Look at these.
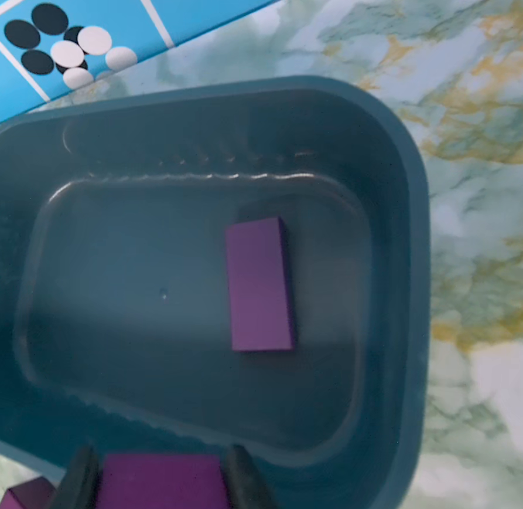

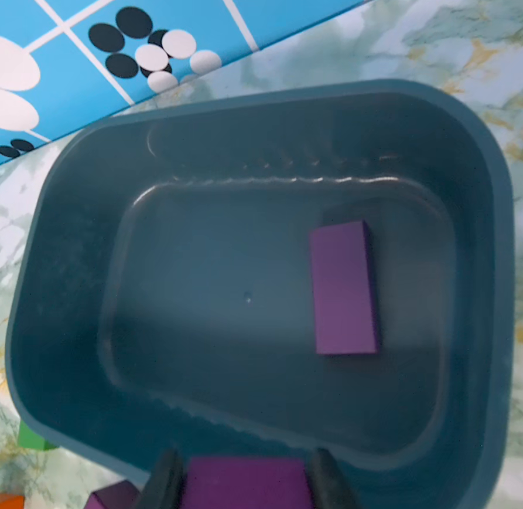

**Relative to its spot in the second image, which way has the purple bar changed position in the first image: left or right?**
left

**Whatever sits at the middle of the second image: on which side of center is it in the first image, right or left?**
left

